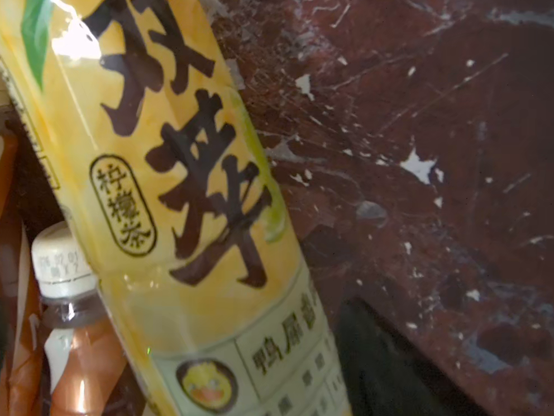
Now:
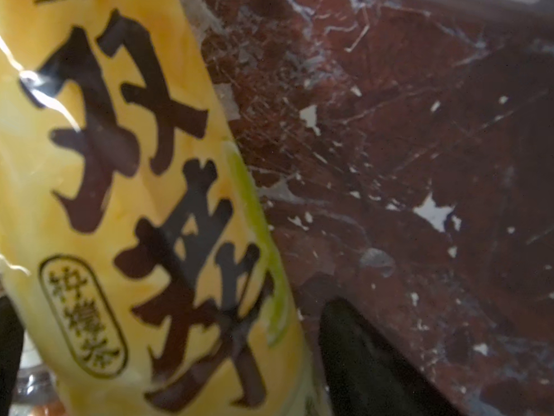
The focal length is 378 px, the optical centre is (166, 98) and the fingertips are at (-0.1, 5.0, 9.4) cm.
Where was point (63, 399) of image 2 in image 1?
[105, 287]
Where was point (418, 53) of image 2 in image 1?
[392, 26]
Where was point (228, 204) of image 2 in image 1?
[232, 128]
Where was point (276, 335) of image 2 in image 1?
[274, 235]
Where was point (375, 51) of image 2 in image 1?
[356, 26]
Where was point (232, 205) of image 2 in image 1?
[235, 130]
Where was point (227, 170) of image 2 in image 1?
[230, 105]
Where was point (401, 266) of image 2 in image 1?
[393, 217]
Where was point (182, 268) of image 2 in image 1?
[196, 165]
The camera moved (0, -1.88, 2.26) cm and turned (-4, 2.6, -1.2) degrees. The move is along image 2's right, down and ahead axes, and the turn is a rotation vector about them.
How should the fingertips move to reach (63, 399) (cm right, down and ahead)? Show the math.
In image 1: (105, 287)
Lens distortion: small
Without the rotation = (105, 287) rotated by (4, -2.6, 1.2) degrees = (86, 255)
Parallax in y = 255 - 399 = -144 px
Pixels from centre = 255 - 98 = 157 px
Depth = (focal length · move down - pixels from centre · move ahead) / parallax = (378 · (-1.88) - 157 · 2.26) / (-144) = (-710.64 - 354.82) / (-144) = -1065.46 / (-144) = 7.4 cm
Right of the camera ≈ -2.0 cm
Down from the camera ≈ 5.5 cm
From the fingertips = (right, down, depth) - fingertips = (-2.0, 5.5, 7.4) - (-0.1, 5.0, 9.4) = (-1.9, 0.5, -2.0) cm
Between the fingers? yes
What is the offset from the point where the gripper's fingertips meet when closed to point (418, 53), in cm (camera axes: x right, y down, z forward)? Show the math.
In image 1: (392, 26)
Lens distortion: small
Without the rotation = (392, 26) rotated by (4, -2.6, 1.2) degrees = (374, 5)
Parallax in y = 5 - 53 = -48 px
Pixels from centre = 5 - 98 = -93 px
Depth = (focal length · move down - pixels from centre · move ahead) / parallax = (378 · (-1.88) - (-93) · 2.26) / (-48) = (-710.64 - (-210.18)) / (-48) = -500.46 / (-48) = 10.4 cm
Right of the camera = (x - centre x) · depth / focal length = (418 - 166) · 10.4 / 378 = 6.9 cm
Down from the camera = (y - centre y) · depth / focal length = (53 - 98) · 10.4 / 378 = -1.2 cm
From the fingertips = (right, down, depth) - fingertips = (6.9, -1.2, 10.4) - (-0.1, 5.0, 9.4) = (7.0, -6.2, 1.0) cm
Between the fingers? no
